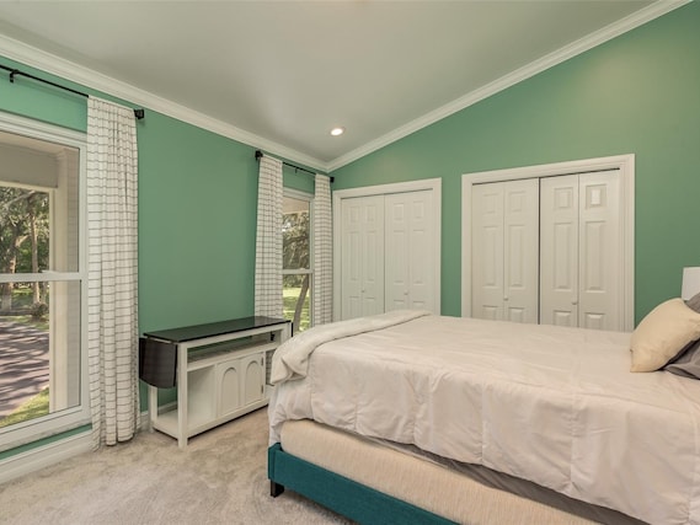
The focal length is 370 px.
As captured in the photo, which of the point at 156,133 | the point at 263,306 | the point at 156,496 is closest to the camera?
the point at 156,496

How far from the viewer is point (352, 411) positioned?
5.31ft

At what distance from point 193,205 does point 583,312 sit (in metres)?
3.37

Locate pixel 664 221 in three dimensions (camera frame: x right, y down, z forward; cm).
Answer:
(235, -30, 271)

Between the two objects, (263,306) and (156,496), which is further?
(263,306)

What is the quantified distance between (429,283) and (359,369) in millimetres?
2328

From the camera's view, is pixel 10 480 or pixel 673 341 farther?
pixel 10 480

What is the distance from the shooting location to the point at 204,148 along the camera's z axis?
10.2ft

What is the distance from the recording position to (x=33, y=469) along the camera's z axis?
2124mm

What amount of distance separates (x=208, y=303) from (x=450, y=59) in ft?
9.23

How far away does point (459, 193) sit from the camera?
3610 mm

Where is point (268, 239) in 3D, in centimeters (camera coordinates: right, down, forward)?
(-78, -23, 355)

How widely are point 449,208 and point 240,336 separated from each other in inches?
90.9

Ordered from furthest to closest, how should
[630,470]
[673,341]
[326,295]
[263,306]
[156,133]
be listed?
[326,295] → [263,306] → [156,133] → [673,341] → [630,470]

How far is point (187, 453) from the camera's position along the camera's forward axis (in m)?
2.34

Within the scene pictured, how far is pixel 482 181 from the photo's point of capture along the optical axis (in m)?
3.49

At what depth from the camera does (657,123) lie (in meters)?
2.73

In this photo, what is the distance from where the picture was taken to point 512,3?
2.42 m

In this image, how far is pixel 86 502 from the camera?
184 centimetres

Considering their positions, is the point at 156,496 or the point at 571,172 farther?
the point at 571,172

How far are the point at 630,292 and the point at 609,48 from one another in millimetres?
1945

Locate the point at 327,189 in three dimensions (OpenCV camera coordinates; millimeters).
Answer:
(-265, -874, 4425)

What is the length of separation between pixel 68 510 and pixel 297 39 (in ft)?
9.50
